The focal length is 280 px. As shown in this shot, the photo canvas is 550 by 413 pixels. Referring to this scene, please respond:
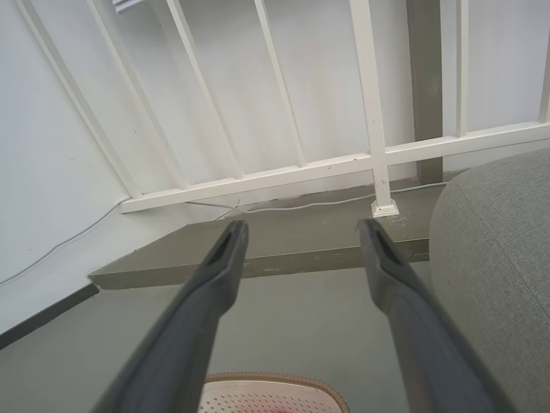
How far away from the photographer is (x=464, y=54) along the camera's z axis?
0.568m

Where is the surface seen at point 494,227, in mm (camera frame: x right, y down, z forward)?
(254, 24, 305)

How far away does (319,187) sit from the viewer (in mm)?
1050

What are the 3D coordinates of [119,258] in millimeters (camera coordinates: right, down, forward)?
(-555, 189, 1039)

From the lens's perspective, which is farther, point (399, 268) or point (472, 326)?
point (472, 326)

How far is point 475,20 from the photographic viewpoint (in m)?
0.679

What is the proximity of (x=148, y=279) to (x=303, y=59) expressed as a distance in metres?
0.864

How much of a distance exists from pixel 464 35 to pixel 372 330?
650 millimetres

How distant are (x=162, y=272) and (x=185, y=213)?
10.54 inches

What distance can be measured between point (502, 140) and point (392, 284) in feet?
2.519

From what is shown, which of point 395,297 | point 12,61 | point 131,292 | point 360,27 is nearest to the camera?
point 395,297

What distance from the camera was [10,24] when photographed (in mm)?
711

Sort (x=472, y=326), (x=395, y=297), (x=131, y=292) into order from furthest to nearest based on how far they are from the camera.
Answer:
(x=131, y=292) → (x=472, y=326) → (x=395, y=297)

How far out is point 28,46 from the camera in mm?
742

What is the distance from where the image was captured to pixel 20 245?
872mm

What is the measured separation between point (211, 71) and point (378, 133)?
591 mm

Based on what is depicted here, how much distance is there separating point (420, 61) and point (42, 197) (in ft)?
3.811

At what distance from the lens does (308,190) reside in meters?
1.073

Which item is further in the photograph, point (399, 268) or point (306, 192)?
point (306, 192)

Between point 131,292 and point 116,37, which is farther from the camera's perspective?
point 131,292

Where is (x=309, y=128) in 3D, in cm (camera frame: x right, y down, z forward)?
(12.1, -27.2, 97.2)

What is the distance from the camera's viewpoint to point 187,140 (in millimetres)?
1049

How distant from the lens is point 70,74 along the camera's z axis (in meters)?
0.786
